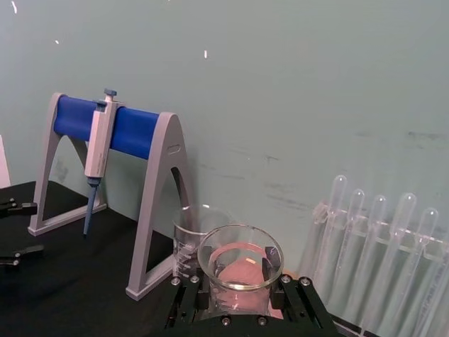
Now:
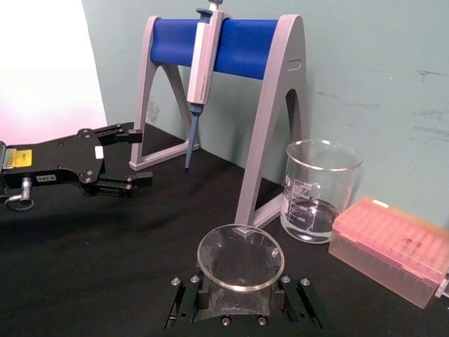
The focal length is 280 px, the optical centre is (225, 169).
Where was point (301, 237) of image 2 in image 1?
hidden
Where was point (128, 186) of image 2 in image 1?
[15, 262]
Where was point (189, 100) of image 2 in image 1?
[86, 174]
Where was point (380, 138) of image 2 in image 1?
[248, 203]
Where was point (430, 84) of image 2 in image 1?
[273, 165]
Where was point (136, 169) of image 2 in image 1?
[35, 235]
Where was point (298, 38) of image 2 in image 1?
[175, 130]
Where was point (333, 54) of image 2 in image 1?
[210, 137]
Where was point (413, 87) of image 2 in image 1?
[263, 166]
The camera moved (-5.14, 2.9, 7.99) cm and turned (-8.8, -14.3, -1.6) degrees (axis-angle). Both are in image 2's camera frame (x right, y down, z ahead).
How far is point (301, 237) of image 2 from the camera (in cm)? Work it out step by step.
Same point in image 1: hidden, so can't triangulate
Estimated depth ≈ 37.6 cm
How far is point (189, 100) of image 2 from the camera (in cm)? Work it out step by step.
Same point in image 1: (86, 174)
Lens distortion: small
With the camera's turn undone = (86, 174) rotated by (8.8, 14.3, 1.6) degrees = (165, 129)
Disparity in y = 129 − 100 = 29 px
Pixels from centre = 129 − 169 = -40 px
Depth = (focal length × move down − pixels from centre × move ahead) ÷ disparity = (280 × 2.9 − (-40) × 7.99) ÷ 29 = (812 − (-319.6)) ÷ 29 = 1131.6 ÷ 29 = 39.0 cm
